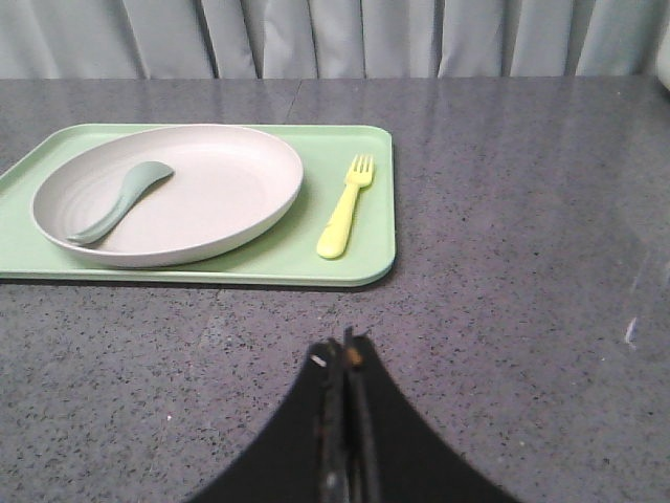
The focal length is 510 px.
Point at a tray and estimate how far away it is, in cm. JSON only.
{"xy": [280, 257], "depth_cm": 39.8}
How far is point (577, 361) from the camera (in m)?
0.31
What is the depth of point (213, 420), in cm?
28.6
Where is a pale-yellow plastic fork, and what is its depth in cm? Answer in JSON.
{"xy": [331, 245], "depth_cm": 39.8}
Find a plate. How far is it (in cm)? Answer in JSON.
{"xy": [236, 180], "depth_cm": 48.9}
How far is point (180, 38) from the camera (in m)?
0.74
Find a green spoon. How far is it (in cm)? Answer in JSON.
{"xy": [142, 175], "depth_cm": 47.6}
